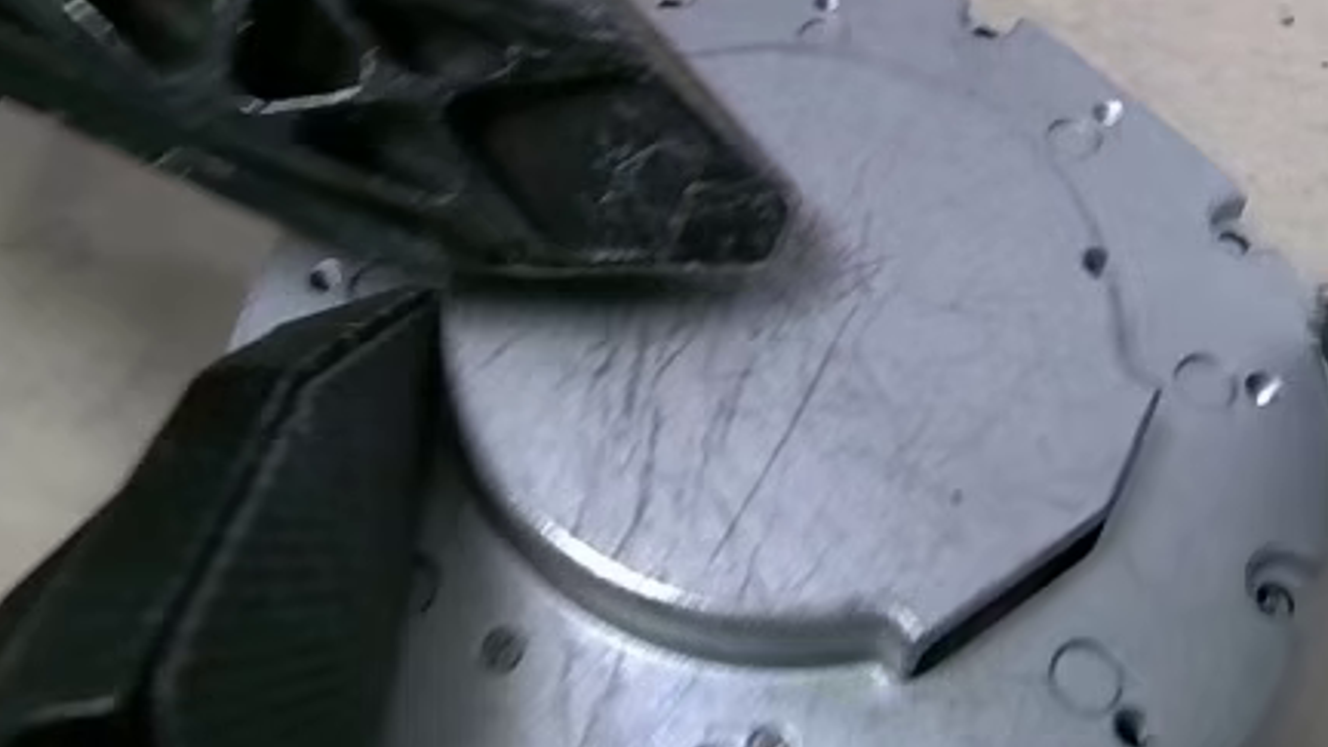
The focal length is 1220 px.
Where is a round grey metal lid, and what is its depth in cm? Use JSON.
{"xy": [865, 579], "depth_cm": 7.8}
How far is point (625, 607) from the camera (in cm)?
7.8
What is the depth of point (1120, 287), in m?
0.094
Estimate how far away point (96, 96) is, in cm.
8.0
